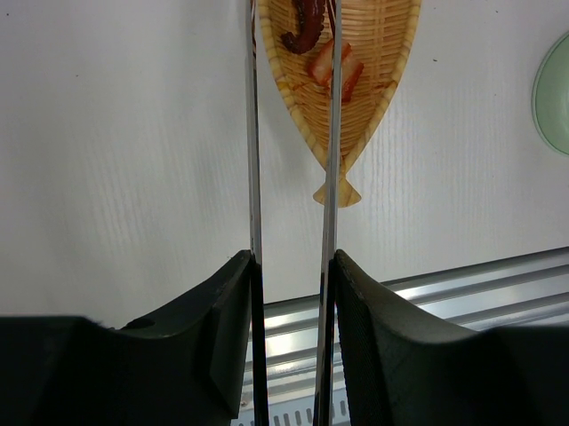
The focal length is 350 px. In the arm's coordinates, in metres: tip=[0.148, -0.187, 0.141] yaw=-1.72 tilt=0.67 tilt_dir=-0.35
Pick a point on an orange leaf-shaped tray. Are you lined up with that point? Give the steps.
Orange leaf-shaped tray: at (377, 84)
Where the gripper would land if lowered vertically: (267, 202)
Error right in the image ≈ 0.075 m
Error up in the image ≈ 0.085 m
Image right, in the arm's axes = (cos(yaw), sin(yaw)) = (cos(-1.72), sin(-1.72)) = (-0.149, -0.989)
Image up, in the arm's axes = (-sin(yaw), cos(yaw)) = (0.989, -0.149)
Move = error right × image right + error up × image up = 0.075 × (-0.149, -0.989) + 0.085 × (0.989, -0.149) = (0.073, -0.087) m
Target = tip + move = (0.148, -0.187) + (0.073, -0.087) = (0.221, -0.274) m
Length of the move = √(0.073² + (-0.087)²) = 0.114 m
Lined up (within 0.02 m)? 0.114 ≥ 0.02, so no
